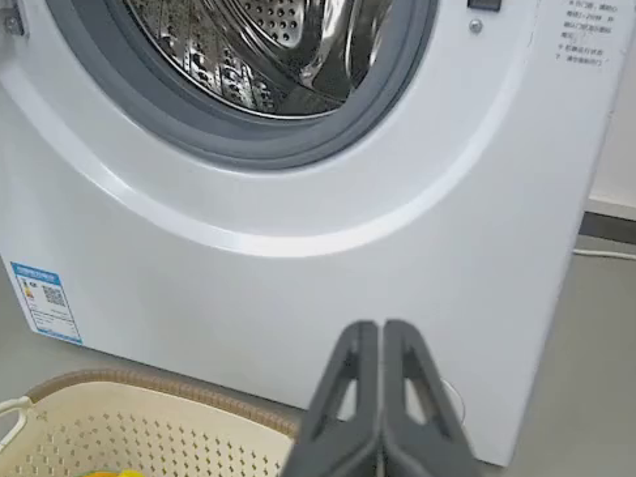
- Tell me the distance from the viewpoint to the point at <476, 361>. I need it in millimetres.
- Estimated at 569 mm.
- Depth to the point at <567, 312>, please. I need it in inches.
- About 35 in from the camera.
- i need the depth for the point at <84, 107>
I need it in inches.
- Roughly 24 in from the viewpoint.
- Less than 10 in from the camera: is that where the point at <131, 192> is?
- no
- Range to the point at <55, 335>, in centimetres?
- 81 cm.
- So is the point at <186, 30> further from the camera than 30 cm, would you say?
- yes
